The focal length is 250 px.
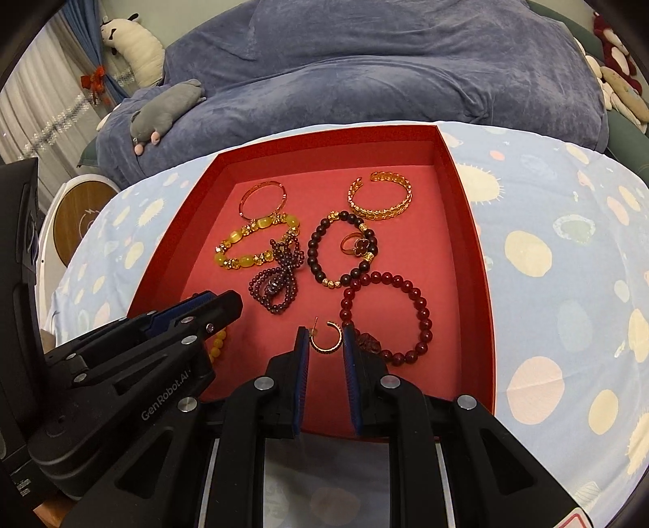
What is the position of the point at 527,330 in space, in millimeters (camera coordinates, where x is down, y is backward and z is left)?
(38, -126, -136)

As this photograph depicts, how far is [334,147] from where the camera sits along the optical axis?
0.754 feet

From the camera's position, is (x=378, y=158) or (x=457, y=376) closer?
(x=457, y=376)

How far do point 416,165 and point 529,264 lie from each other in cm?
14.7

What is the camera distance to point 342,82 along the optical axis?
0.592 meters

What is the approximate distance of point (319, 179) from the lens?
0.818 feet

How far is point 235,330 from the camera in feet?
0.587

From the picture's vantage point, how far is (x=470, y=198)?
0.641 feet

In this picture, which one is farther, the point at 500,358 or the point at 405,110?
the point at 405,110

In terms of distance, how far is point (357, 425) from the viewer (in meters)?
0.066

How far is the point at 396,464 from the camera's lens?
0.154 ft

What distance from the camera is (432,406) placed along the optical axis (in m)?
0.069

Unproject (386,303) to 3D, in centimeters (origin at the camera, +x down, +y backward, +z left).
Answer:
(2.0, -16.4, -4.0)

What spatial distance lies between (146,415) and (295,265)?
151mm

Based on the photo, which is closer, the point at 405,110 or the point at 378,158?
the point at 378,158

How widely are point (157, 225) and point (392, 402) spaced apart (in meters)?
0.365

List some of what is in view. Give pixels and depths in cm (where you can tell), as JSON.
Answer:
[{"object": "gold cuff", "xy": [381, 213], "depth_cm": 19.8}, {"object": "ring", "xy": [357, 246]}, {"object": "dark red bead bracelet", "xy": [423, 313]}, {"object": "matching gold hoop earring", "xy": [325, 351]}]

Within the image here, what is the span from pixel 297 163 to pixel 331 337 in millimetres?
189
